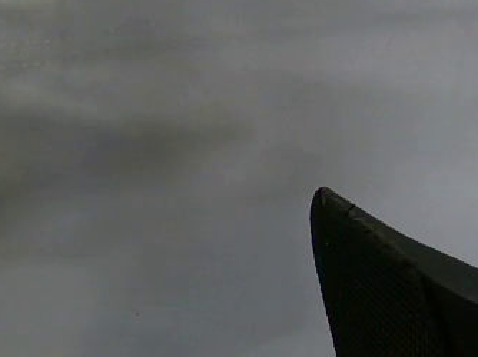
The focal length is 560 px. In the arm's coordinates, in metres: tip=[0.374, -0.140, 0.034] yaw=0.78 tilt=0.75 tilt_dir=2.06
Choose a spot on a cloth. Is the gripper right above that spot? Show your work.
Cloth: at (148, 124)
Going straight down, the gripper lands at: (127, 176)
Error right in the image ≈ 0.007 m
Error up in the image ≈ 0.016 m
Image right, in the arm's axes = (cos(yaw), sin(yaw)) = (cos(0.78), sin(0.78)) = (0.711, 0.703)
Image up, in the arm's axes = (-sin(yaw), cos(yaw)) = (-0.703, 0.711)
Move = error right × image right + error up × image up = 0.007 × (0.711, 0.703) + 0.016 × (-0.703, 0.711) = (-0.006, 0.016) m
Target = tip + move = (0.374, -0.140) + (-0.006, 0.016) = (0.368, -0.124) m
Distance to move = √((-0.006)² + 0.016²) = 0.017 m
Lined up (within 0.02 m)? 0.017 < 0.02, so yes
